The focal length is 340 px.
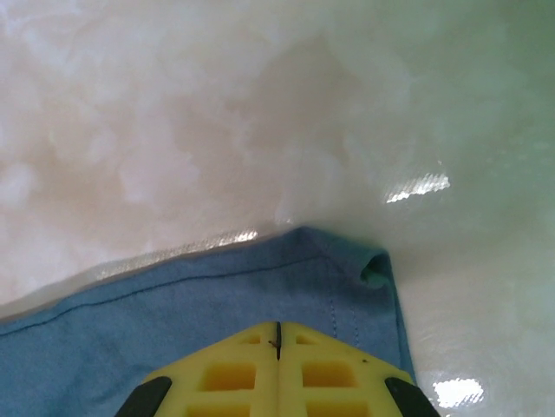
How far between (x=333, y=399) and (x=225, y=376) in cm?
2.5

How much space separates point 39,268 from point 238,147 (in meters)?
0.087

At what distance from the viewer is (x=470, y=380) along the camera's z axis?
0.345ft

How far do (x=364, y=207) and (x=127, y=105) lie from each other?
81mm

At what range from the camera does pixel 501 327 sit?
10.1 centimetres

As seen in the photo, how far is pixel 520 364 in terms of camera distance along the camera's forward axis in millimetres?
102

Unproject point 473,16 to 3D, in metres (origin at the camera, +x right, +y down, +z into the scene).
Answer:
(0.052, -0.052, 0.090)

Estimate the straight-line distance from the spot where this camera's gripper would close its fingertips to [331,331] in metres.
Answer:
0.023

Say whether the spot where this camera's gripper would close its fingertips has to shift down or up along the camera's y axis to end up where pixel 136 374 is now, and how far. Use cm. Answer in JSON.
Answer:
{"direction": "down", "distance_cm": 2.3}

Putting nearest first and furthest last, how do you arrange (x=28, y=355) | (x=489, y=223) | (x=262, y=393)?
1. (x=262, y=393)
2. (x=489, y=223)
3. (x=28, y=355)

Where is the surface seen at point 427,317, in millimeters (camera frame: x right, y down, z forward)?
(46, 32, 104)

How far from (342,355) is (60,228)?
0.105 meters

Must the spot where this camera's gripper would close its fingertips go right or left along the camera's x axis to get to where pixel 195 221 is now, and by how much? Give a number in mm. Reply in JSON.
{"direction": "left", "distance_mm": 27}

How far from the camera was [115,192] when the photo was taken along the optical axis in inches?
4.49

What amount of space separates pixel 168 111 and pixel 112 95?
0.065 feet

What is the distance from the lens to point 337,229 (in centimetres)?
10.5

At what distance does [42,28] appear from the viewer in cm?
10.9

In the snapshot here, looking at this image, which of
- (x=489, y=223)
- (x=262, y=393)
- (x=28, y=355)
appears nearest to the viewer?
(x=262, y=393)

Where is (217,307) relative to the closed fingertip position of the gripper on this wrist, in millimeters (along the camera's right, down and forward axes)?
(-21, -3, 21)

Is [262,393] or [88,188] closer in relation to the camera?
[262,393]

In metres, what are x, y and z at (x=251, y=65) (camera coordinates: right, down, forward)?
(-0.008, -0.044, 0.101)

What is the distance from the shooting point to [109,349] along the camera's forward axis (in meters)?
0.122

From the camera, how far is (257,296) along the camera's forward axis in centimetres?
11.1

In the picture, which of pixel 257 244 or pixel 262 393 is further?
pixel 257 244

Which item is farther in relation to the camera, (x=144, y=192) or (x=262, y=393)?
(x=144, y=192)

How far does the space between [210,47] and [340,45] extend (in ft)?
0.126

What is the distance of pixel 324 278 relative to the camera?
10.6cm
